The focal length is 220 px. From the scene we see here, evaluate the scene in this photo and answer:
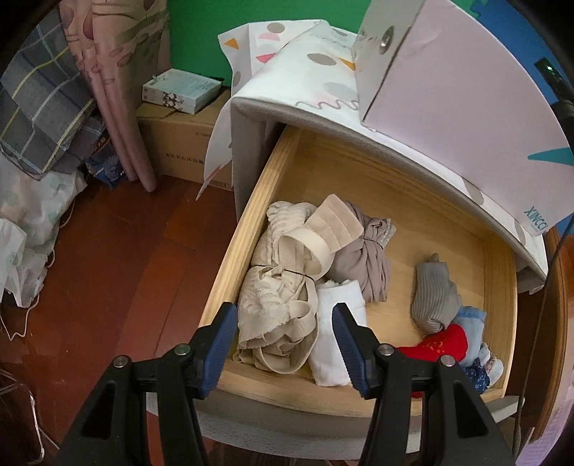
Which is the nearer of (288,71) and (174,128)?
(288,71)

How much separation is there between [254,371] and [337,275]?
11.9 centimetres

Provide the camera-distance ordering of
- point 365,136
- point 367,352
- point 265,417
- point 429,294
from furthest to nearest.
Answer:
point 429,294 → point 365,136 → point 265,417 → point 367,352

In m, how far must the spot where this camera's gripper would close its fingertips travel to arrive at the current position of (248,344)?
0.057

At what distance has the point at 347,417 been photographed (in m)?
0.128

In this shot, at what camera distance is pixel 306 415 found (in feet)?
0.398

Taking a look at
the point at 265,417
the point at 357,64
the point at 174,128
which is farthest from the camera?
the point at 174,128

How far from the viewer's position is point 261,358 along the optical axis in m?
0.159

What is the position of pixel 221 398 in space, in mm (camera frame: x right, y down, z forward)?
(-39, 96, 112)

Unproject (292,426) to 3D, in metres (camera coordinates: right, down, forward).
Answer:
(0.005, 0.106, 0.099)

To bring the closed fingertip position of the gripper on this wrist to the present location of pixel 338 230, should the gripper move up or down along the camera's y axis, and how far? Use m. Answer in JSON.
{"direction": "up", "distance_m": 0.048}

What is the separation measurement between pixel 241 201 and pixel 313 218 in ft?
0.357

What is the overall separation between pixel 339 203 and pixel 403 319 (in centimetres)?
17.3

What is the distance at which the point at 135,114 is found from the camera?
33.5 cm

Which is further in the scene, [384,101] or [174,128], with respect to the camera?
[174,128]

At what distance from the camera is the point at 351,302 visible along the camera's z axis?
0.618ft

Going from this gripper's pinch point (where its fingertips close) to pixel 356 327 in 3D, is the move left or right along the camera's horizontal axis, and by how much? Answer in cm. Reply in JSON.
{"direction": "right", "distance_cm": 3.3}

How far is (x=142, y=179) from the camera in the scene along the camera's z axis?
1.686 ft

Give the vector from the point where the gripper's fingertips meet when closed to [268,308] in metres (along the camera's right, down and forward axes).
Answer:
(-0.009, 0.005, 0.009)

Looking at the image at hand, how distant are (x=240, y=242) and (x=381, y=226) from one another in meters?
0.149

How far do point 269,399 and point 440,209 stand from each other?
0.367 m

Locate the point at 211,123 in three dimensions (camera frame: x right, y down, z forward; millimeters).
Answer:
(-163, -279, 429)

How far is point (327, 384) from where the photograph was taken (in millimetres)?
168

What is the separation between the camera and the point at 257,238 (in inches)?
7.12

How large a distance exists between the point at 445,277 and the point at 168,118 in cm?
63.2

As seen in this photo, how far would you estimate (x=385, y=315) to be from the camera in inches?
9.36

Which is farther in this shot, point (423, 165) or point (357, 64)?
point (357, 64)
